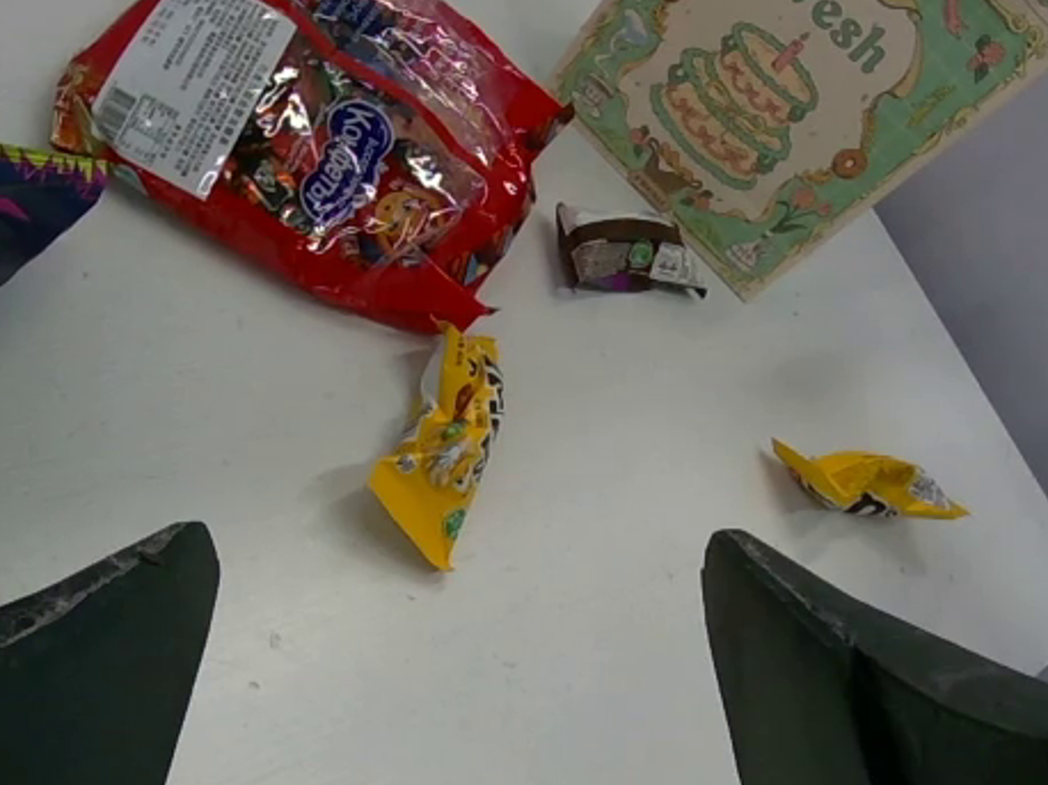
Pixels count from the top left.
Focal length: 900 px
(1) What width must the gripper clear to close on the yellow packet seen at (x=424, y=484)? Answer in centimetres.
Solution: 3.9 cm
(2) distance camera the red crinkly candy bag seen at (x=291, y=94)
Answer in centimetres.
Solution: 43.0 cm
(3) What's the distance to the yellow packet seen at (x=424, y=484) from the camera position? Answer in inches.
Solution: 15.8 in
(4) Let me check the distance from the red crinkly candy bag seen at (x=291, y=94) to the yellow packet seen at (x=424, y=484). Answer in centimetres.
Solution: 19.9 cm
